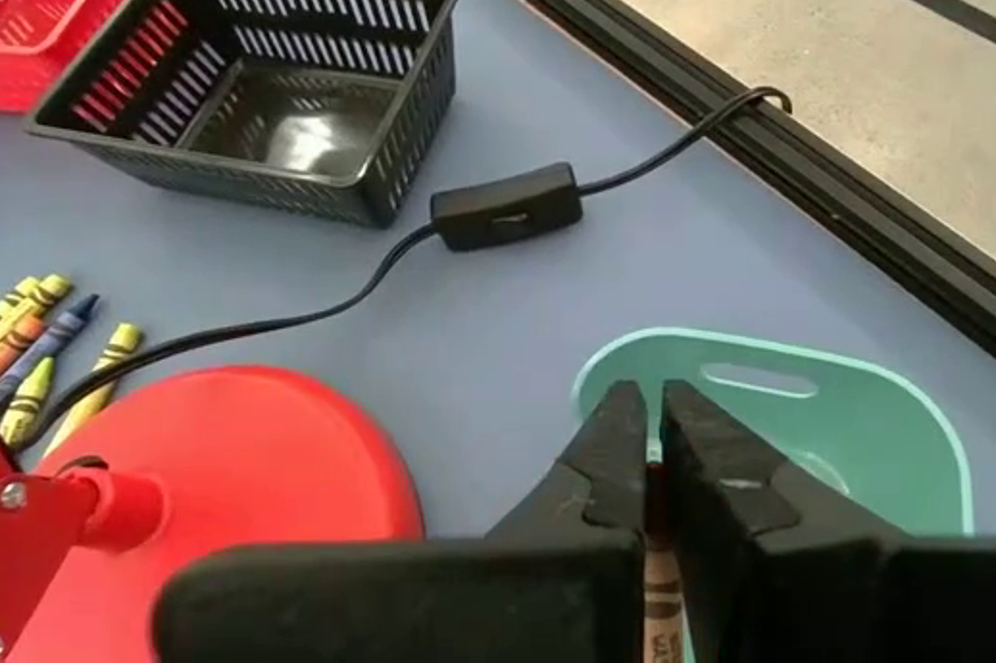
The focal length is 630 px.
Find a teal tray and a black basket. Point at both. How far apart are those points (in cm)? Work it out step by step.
Teal tray: at (837, 412), depth ≈ 18.8 cm
Black basket: at (256, 89), depth ≈ 32.6 cm
Gap across the image ≈ 29.1 cm
Depth gap = 32.6 - 18.8 = 13.8 cm
Distance = √(gap across the image² + depth gap²) = √(29.1² + 13.8²) = 32.2 cm
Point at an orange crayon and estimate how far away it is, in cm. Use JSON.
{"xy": [8, 354], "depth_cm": 26.1}
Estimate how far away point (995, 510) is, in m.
0.206
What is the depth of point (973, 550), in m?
0.035
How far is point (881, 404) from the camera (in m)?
0.175
